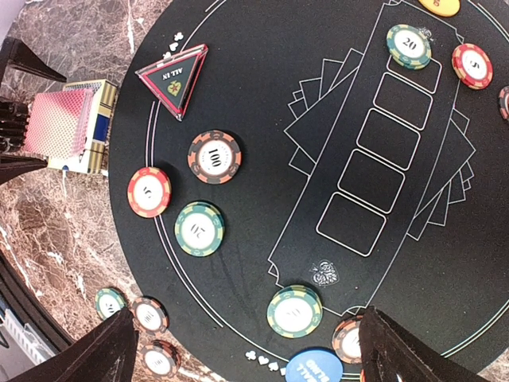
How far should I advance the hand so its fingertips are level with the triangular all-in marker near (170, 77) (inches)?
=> 6.9 in.
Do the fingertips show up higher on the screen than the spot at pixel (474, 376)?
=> Yes.
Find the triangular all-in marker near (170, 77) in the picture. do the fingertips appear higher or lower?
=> Lower.
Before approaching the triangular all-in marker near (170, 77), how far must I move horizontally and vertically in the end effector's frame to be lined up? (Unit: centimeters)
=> 6.7 cm left, 8.3 cm up.
